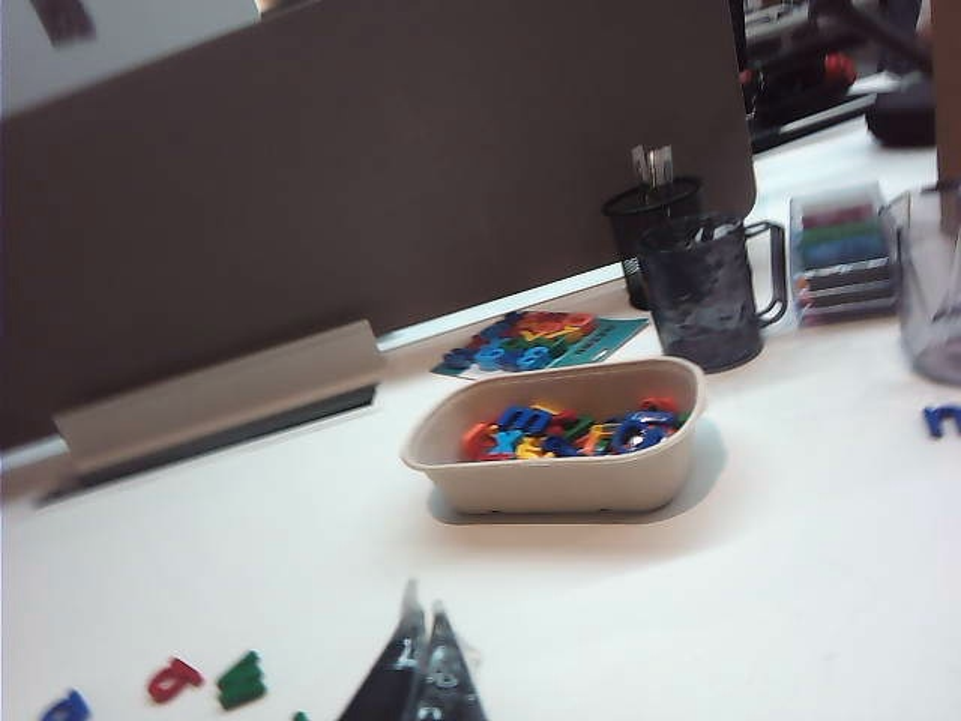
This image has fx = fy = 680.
<question>left or right of the gripper, the tray located at (563,476)?</question>
<answer>Right</answer>
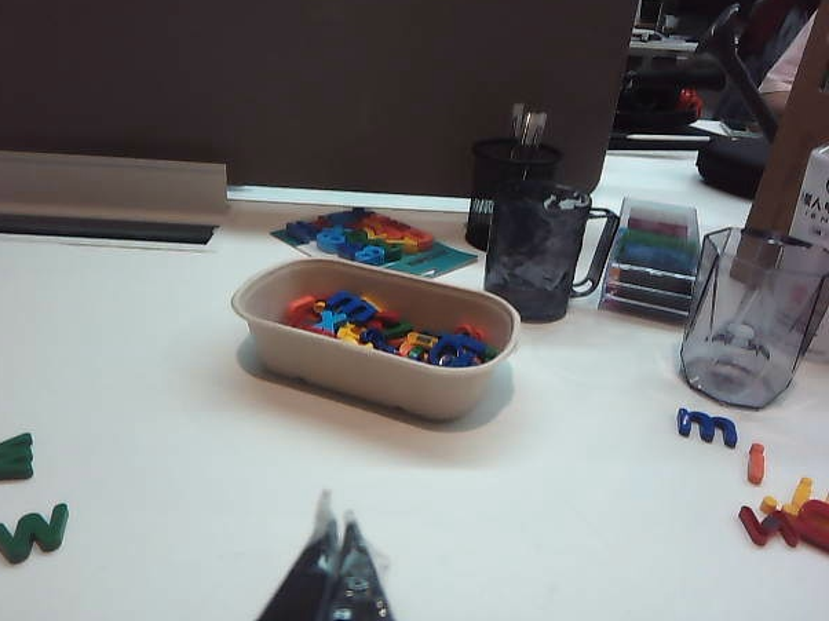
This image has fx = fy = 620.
<question>left or right of the gripper, the dark mug located at (537,251)?</question>
<answer>Right</answer>
